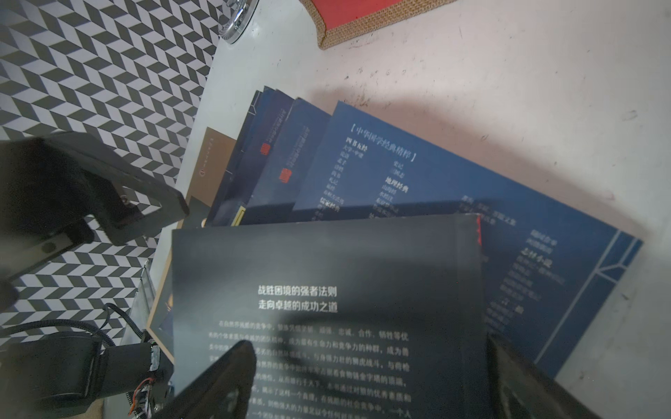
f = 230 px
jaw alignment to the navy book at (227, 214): Left: 3.4 inches, up: 0.5 inches.
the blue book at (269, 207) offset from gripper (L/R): Left: 1.7 inches.
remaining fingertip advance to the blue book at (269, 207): 2.3 inches.
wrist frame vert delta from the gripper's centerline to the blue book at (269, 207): Up: 1.3 inches.
